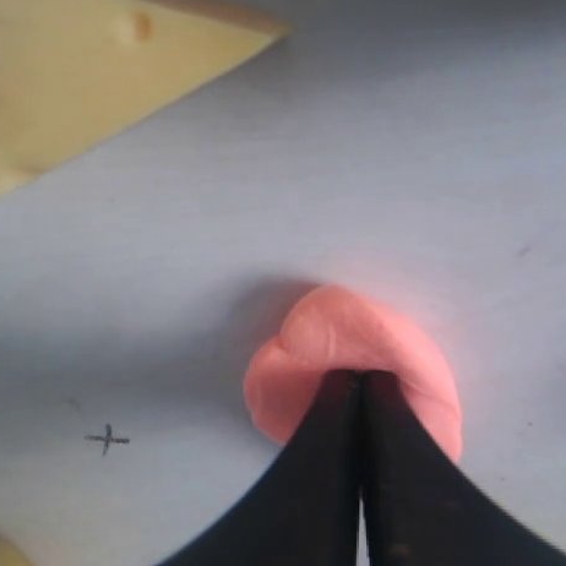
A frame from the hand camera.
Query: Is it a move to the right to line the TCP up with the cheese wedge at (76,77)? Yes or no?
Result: No
